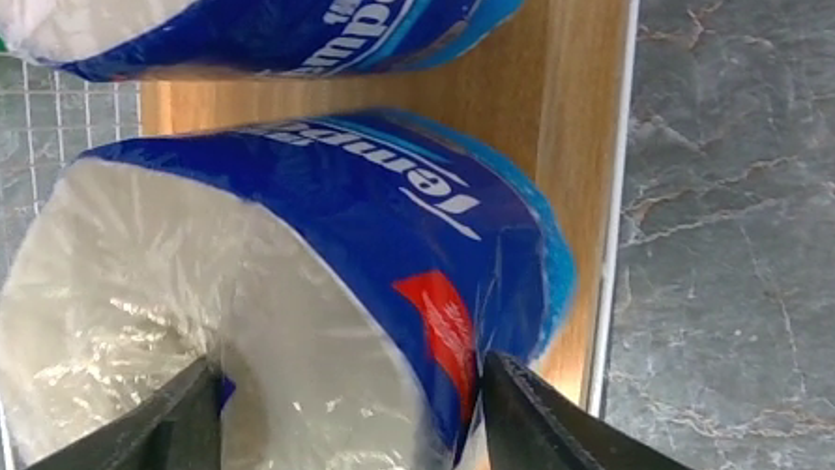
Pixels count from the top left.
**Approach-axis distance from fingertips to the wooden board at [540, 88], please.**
The wooden board: 9.4 cm.

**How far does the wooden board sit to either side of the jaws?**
About 5.2 cm to the right, I think.

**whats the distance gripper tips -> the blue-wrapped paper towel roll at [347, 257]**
approx 3.6 cm

